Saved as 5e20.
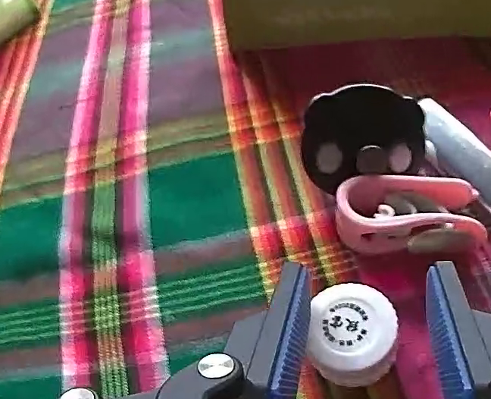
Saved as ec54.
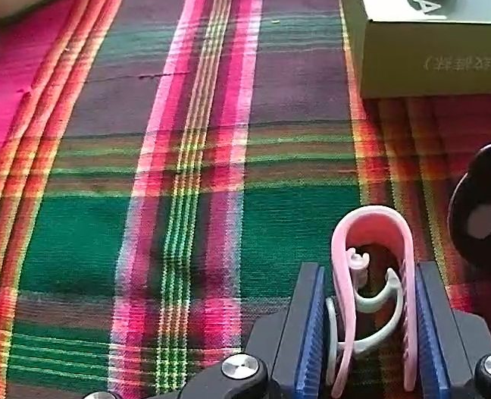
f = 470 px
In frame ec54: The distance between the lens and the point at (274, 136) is 161 millimetres.
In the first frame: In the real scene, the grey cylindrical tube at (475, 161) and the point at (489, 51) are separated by 87 millimetres, point to point.
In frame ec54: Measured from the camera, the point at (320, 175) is 149 millimetres away.
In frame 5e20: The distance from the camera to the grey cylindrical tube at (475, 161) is 157 millimetres.
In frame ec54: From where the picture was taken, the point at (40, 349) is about 131 millimetres away.
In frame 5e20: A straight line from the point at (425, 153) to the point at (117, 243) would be 121 millimetres long.
